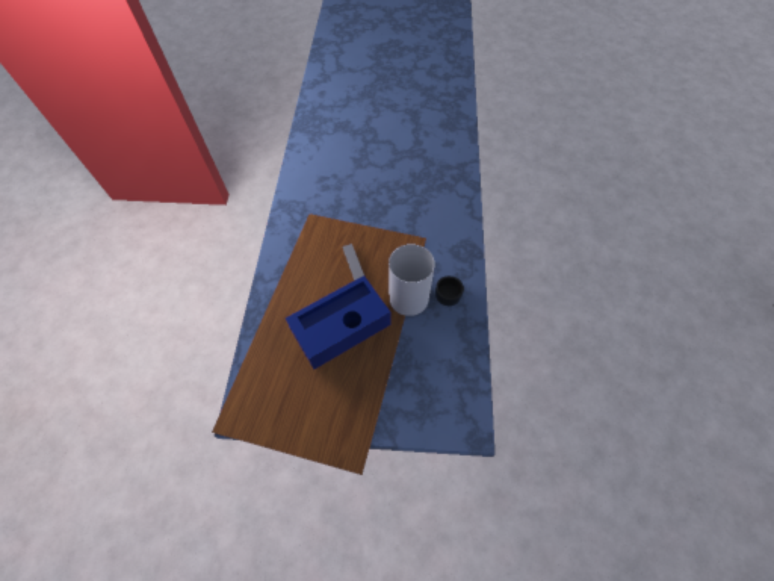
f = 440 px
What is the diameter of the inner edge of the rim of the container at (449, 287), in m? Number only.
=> 0.048
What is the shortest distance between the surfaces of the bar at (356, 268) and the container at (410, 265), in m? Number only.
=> 0.059
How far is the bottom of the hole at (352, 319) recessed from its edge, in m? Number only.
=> 0.052
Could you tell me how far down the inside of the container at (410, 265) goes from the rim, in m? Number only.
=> 0.129
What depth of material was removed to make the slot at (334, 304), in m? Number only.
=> 0.016
